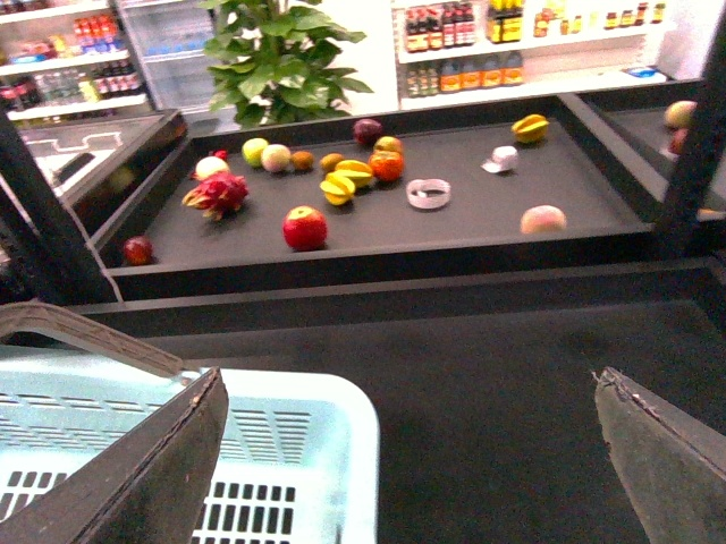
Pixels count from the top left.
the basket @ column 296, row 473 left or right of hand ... left
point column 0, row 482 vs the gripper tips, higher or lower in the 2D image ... lower
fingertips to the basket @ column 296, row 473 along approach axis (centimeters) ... 20
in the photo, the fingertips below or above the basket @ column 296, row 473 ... above
